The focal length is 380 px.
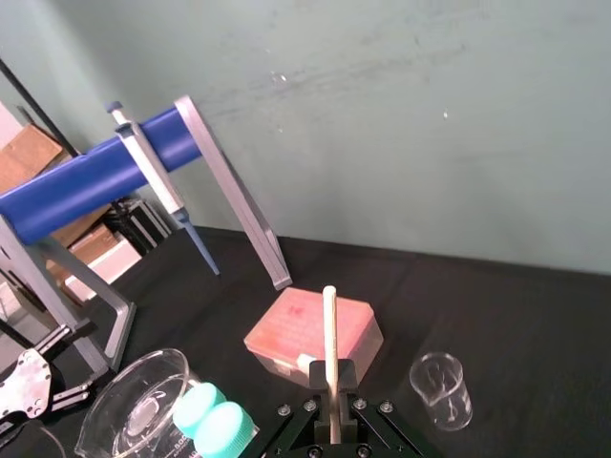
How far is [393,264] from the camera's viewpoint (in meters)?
0.481

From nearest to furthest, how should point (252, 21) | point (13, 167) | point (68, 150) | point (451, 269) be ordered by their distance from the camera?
point (451, 269)
point (252, 21)
point (68, 150)
point (13, 167)

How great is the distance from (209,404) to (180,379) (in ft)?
0.264

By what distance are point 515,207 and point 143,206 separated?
1486mm

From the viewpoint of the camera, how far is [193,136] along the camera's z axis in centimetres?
47.2

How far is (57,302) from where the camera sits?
1.613ft

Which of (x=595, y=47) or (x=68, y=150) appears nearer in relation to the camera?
(x=595, y=47)

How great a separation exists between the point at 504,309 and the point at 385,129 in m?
0.458

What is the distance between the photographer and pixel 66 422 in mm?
501

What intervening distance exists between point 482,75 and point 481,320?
0.386 metres

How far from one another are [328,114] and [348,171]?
0.141m

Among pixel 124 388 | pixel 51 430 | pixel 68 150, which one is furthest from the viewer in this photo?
pixel 68 150

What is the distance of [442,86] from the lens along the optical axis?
0.604m

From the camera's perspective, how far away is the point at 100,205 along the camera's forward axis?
48.3 cm

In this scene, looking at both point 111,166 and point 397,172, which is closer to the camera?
point 111,166

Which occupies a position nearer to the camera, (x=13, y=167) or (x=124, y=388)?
(x=124, y=388)

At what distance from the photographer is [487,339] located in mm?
344

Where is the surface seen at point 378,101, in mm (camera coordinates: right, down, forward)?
(128, -247, 692)

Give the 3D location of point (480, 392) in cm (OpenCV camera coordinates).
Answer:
(14.2, 13.1, 30.9)

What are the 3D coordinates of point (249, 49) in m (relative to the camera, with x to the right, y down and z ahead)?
(-0.126, -0.392, 0.788)

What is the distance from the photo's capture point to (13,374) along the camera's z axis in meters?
0.391

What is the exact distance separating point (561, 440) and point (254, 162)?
0.925m

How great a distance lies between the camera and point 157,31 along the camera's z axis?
0.927m
